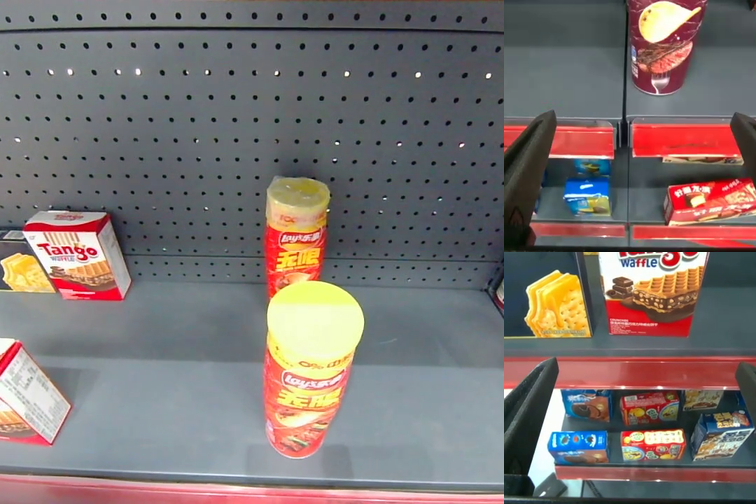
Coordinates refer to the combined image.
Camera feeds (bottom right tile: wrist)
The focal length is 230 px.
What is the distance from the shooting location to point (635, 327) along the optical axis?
244mm

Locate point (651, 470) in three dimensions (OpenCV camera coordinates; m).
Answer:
(0.048, 0.210, 0.513)

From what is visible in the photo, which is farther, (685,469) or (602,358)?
(685,469)

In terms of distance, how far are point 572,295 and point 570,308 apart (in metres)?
0.015

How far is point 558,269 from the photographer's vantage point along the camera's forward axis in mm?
201

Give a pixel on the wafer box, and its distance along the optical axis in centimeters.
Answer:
[654, 290], 21.3 centimeters

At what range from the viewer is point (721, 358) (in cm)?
23.6

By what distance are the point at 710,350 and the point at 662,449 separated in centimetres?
30.9

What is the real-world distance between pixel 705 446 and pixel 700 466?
0.072m

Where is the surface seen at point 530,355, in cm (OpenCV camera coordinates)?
(-10.6, -2.4, 24.5)

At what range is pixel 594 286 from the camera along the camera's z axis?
0.293 metres

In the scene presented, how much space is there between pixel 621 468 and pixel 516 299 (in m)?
0.414

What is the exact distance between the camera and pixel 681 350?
0.783 ft

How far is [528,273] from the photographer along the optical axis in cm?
20.4

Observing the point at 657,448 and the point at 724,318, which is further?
the point at 657,448

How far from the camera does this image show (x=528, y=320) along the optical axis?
9.45 inches

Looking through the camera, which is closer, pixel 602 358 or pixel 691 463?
pixel 602 358

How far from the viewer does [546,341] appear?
0.826ft
